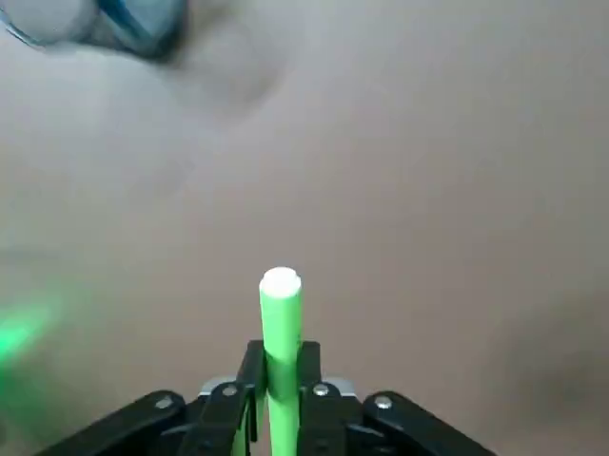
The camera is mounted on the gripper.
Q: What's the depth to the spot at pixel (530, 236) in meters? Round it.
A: 0.27
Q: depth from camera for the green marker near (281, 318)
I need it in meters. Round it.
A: 0.13
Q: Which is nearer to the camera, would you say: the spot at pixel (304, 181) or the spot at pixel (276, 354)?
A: spot at pixel (276, 354)
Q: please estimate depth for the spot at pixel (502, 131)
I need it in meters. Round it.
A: 0.26
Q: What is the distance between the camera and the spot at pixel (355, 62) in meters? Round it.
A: 0.28
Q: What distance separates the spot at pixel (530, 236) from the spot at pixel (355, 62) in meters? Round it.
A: 0.18
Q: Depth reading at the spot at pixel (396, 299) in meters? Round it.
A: 0.32
